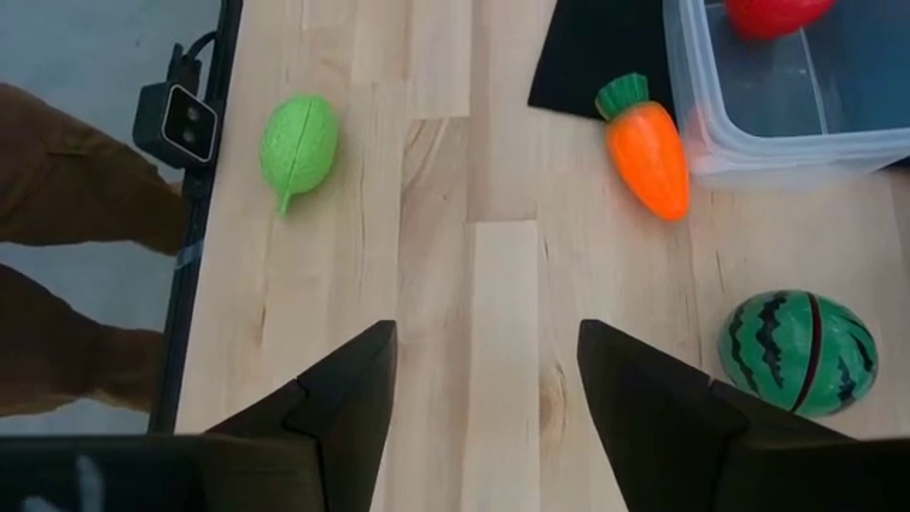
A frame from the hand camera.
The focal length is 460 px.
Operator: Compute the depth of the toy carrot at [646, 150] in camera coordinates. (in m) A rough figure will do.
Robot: 0.26m
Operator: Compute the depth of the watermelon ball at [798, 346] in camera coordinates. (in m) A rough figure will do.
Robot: 0.20m
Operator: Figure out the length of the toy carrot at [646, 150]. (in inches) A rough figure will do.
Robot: 4in
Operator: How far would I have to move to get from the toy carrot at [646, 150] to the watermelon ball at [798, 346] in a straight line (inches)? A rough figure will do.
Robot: 5in
